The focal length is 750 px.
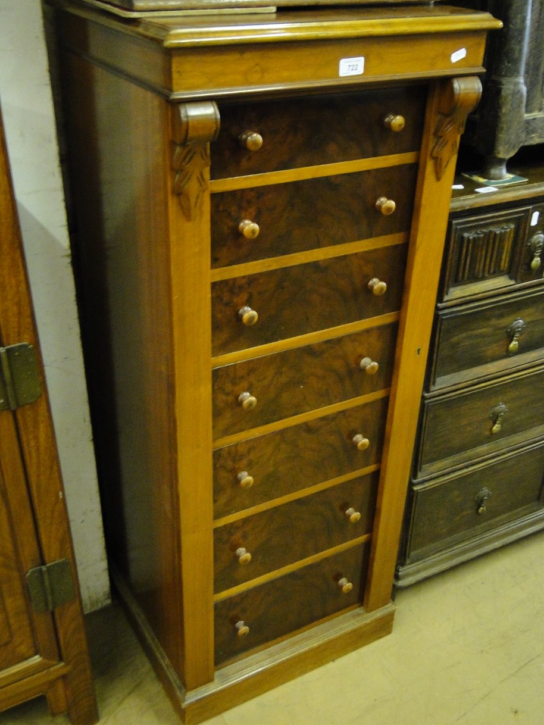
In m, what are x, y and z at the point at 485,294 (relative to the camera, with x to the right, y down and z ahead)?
(0.45, -0.14, 1.59)

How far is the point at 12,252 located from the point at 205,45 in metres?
0.41

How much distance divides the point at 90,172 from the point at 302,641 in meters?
1.12

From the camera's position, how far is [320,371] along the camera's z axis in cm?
139

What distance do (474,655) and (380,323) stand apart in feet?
2.99

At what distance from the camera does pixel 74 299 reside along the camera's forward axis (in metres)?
1.53

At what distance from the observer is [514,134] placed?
1.52 m

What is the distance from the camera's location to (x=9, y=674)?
56.0 inches

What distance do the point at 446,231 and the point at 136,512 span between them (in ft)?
2.87

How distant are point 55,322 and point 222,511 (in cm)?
52

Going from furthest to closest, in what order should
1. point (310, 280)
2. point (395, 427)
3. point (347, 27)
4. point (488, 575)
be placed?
point (488, 575), point (395, 427), point (310, 280), point (347, 27)

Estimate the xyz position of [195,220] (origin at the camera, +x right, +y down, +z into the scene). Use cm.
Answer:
(-11, -21, 111)

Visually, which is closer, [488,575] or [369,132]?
[369,132]

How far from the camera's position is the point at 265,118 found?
1.13m

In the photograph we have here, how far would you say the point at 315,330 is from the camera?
1346 mm

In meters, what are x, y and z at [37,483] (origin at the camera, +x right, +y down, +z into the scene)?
(-0.41, 0.21, 1.28)

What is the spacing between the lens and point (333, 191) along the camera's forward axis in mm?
1242

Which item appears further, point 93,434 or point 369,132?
point 93,434

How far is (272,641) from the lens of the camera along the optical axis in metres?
1.68

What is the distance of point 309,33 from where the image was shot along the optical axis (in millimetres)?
1052

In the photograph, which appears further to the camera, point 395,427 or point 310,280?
point 395,427

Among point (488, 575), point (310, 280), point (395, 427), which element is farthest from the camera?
point (488, 575)

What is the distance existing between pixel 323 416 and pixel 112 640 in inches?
32.6
